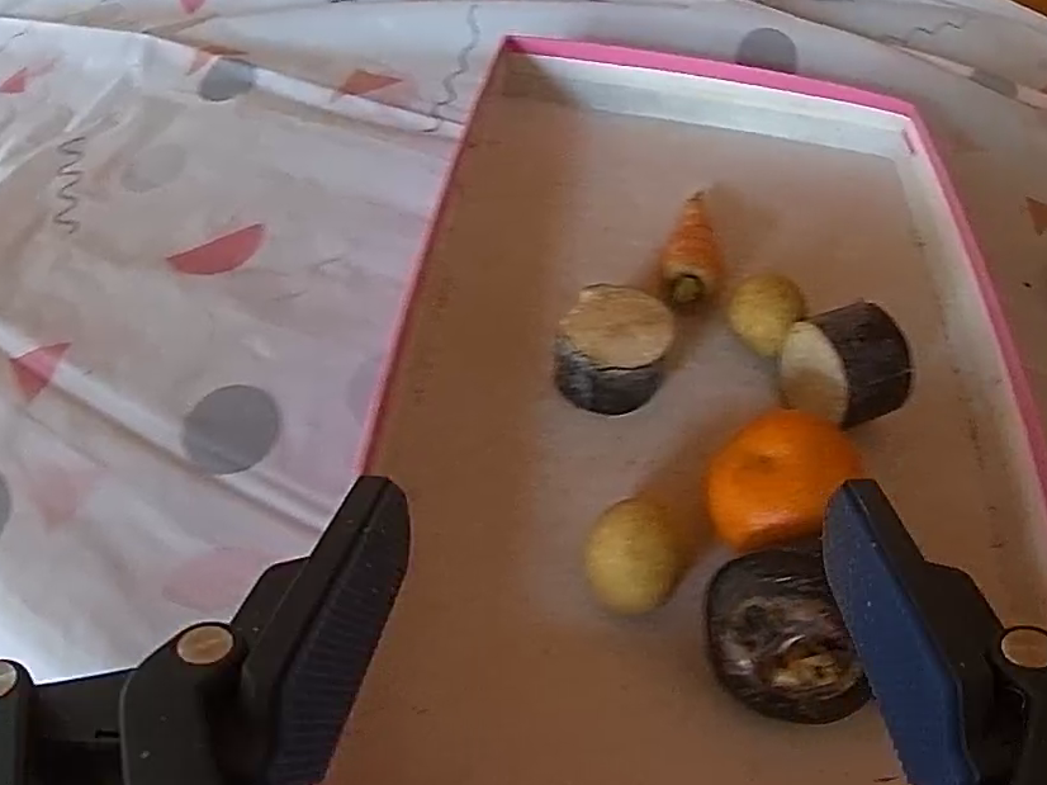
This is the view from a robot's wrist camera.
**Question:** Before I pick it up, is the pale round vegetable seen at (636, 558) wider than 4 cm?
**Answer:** no

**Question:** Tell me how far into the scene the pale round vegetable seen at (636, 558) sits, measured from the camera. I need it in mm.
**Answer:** Close to 175 mm.

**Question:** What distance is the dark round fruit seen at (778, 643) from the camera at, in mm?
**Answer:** About 155 mm.

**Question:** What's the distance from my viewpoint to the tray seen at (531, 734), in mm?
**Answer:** That's 160 mm.

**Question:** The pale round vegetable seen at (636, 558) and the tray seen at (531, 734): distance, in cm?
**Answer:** approx 5.0 cm

